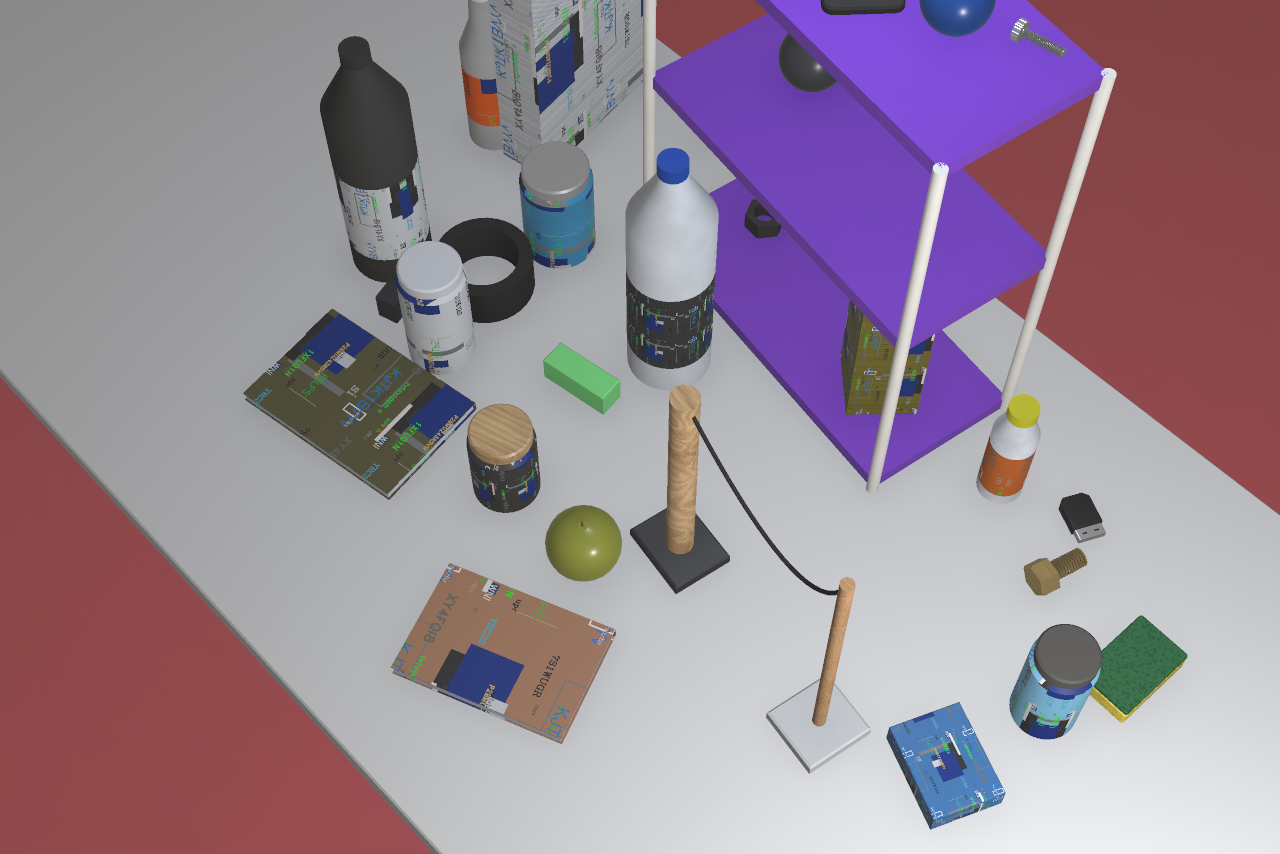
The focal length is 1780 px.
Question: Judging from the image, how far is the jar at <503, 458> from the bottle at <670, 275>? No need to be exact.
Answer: 0.2 m

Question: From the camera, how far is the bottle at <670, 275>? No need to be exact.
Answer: 1.7 m

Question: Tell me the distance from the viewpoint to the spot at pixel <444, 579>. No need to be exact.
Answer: 1.7 m

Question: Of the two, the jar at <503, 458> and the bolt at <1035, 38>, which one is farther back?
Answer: the jar

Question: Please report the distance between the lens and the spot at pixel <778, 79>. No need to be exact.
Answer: 1.7 m

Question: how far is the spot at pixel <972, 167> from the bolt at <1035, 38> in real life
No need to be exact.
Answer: 1.6 m

